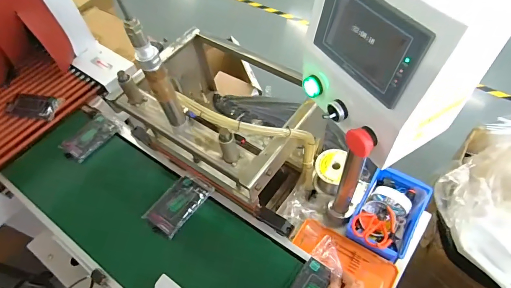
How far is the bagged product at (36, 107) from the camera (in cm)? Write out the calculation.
Endpoints: (6, 103), (58, 109)
Real span ≈ 15.9 cm
Span in pixels = √((58 - 6)² + (109 - 103)²) = 52 px
Focal length ≈ 320 px
Distance = focal length × real span / span in pixels = 320 × 15.9 / 52 = 97.8 cm
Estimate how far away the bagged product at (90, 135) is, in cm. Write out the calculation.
Endpoints: (67, 158), (111, 119)
Real span ≈ 16.4 cm
Span in pixels = √((111 - 67)² + (158 - 119)²) = 59 px
Distance = focal length × real span / span in pixels = 320 × 16.4 / 59 = 88.9 cm
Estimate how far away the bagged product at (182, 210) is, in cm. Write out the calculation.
Endpoints: (199, 179), (155, 229)
Real span ≈ 16.0 cm
Span in pixels = √((199 - 155)² + (229 - 179)²) = 67 px
Distance = focal length × real span / span in pixels = 320 × 16.0 / 67 = 76.4 cm
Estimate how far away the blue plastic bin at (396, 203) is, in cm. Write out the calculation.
Endpoints: (408, 175), (371, 250)
Real span ≈ 20.0 cm
Span in pixels = √((408 - 371)² + (250 - 175)²) = 84 px
Distance = focal length × real span / span in pixels = 320 × 20.0 / 84 = 76.2 cm
